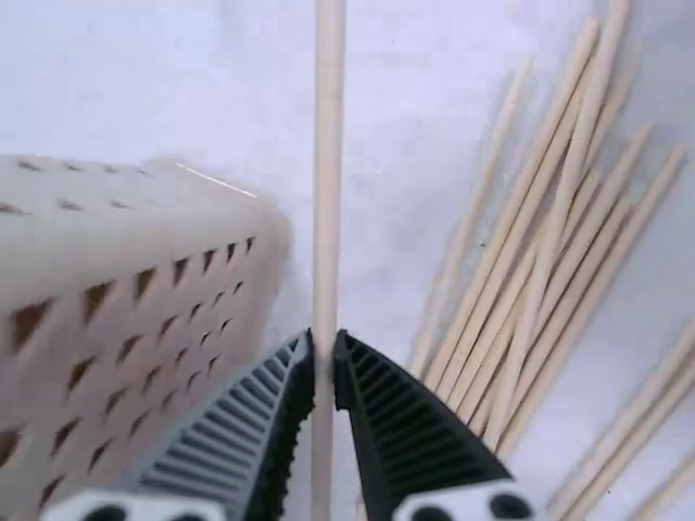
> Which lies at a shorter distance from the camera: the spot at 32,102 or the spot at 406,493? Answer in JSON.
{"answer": "spot at 406,493"}
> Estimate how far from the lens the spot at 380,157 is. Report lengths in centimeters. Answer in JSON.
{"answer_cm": 19.1}
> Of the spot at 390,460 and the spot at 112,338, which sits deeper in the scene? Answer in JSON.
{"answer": "spot at 112,338"}
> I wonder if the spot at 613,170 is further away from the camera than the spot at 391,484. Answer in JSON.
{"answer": true}
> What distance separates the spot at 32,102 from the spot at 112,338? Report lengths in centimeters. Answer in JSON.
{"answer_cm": 16.4}
